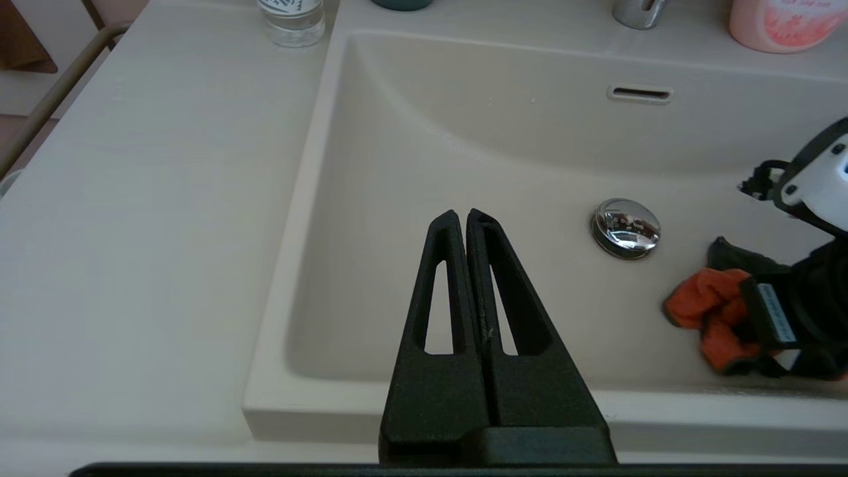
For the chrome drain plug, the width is 7.0 centimeters.
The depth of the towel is 37.4 centimeters.
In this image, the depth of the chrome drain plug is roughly 43.2 centimeters.
